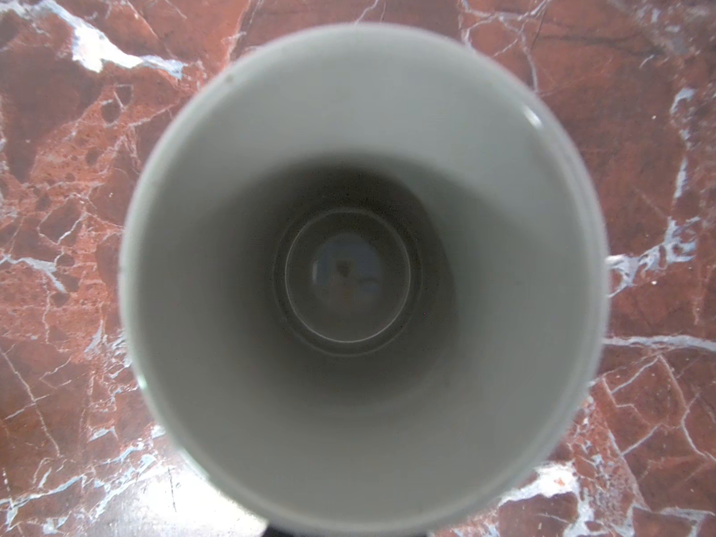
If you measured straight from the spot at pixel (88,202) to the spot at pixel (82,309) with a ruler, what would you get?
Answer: 57 mm
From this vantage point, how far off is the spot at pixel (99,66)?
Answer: 161 mm
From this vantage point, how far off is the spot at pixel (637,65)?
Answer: 176 mm
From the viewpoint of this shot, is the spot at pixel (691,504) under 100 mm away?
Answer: No
